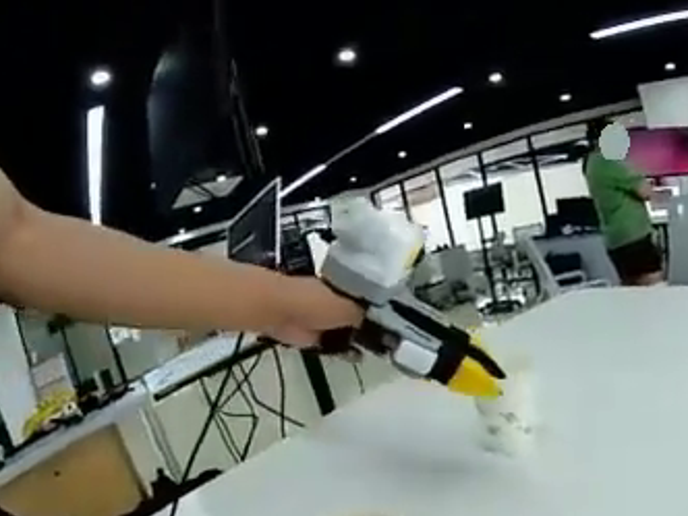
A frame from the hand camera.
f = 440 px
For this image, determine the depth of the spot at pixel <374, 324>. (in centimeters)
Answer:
35.6 centimeters.
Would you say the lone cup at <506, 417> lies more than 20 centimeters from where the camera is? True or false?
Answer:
True.
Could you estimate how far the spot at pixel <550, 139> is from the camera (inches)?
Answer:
212.7 inches.
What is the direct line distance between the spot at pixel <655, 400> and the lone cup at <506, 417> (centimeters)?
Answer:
19.2 centimeters.
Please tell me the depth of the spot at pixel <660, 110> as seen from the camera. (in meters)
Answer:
3.952 meters.
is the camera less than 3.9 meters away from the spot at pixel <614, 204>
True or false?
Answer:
True.
